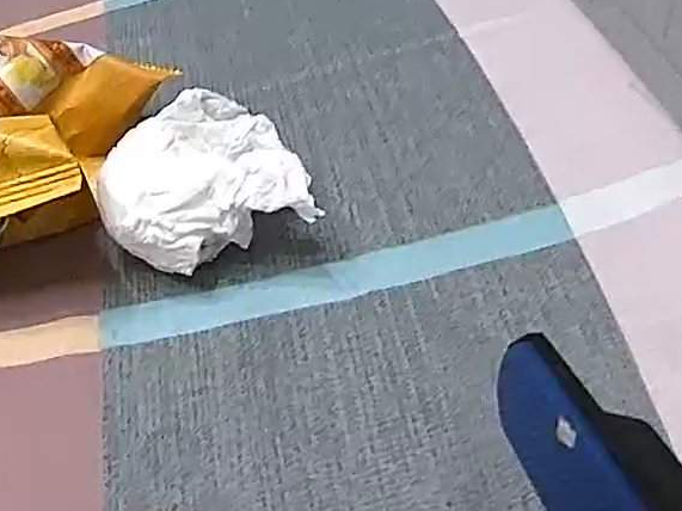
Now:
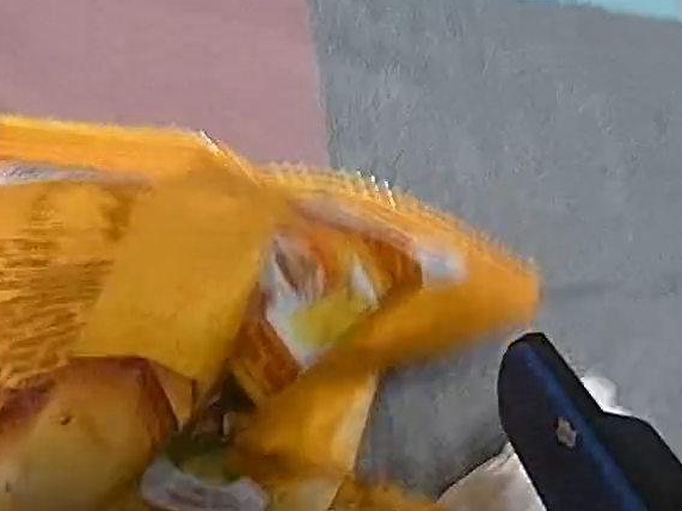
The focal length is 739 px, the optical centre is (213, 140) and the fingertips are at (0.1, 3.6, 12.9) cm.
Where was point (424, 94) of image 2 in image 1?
[167, 37]
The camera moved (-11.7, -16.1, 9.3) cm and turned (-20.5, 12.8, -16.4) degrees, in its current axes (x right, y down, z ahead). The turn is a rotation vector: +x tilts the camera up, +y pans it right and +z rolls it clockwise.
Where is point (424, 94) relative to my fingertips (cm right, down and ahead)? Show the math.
In image 1: (167, 37)
Lens distortion: small
Corrected for the turn = (167, 37) rotated by (20.5, -12.8, 16.4) degrees = (59, -305)
Shift in y = -305 - 94 = -399 px
Pixels from centre = -305 - 140 = -445 px
Depth = (focal length × move down - pixels from centre × move ahead) / shift = (739 × (-16.1) - (-445) × 9.3) / (-399) = (-11897.9 - (-4138.5)) / (-399) = -7759.4 / (-399) = 19.4 cm
Right of the camera ≈ 5.7 cm
Down from the camera ≈ -1.2 cm
Offset = (right, down, depth) - fingertips = (5.7, -1.2, 19.4) - (0.1, 3.6, 12.9) = (5.6, -4.8, 6.5) cm
Between the fingers? no
